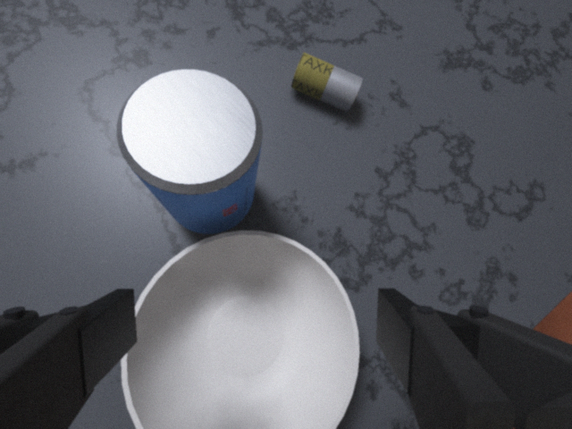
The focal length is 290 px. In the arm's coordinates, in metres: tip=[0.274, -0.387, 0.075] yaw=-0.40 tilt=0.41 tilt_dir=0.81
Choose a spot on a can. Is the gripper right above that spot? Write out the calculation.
Can: pixel (194, 146)
Going straight down, the gripper lands at: (246, 303)
Gap right in the picture ≈ -0.030 m
Gap up in the picture ≈ 0.079 m
Picture right, in the arm's axes = (cos(yaw), sin(yaw)) = (cos(-0.40), sin(-0.40)) = (0.921, -0.389)
Picture up, in the arm's axes = (-sin(yaw), cos(yaw)) = (0.389, 0.921)
Move = gap right · picture right + gap up · picture up = -0.030 · (0.921, -0.389) + 0.079 · (0.389, 0.921) = (0.003, 0.084) m
New position = tip + move = (0.274, -0.387) + (0.003, 0.084) = (0.277, -0.303) m
Length of the move = √(0.003² + 0.084²) = 0.084 m
Lined up (within 0.02 m)? 0.084 ≥ 0.02, so no
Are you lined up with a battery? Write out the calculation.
Battery: pixel (326, 82)
Going straight down, the gripper lands at: (246, 303)
Gap right in the picture ≈ 0.068 m
Gap up in the picture ≈ 0.195 m
Picture right, in the arm's axes = (cos(yaw), sin(yaw)) = (cos(-0.40), sin(-0.40)) = (0.921, -0.389)
Picture up, in the arm's axes = (-sin(yaw), cos(yaw)) = (0.389, 0.921)
Move = gap right · picture right + gap up · picture up = 0.068 · (0.921, -0.389) + 0.195 · (0.389, 0.921) = (0.138, 0.153) m
New position = tip + move = (0.274, -0.387) + (0.138, 0.153) = (0.412, -0.234) m
Length of the move = √(0.138² + 0.153²) = 0.206 m
Lined up (within 0.02 m)? 0.206 ≥ 0.02, so no
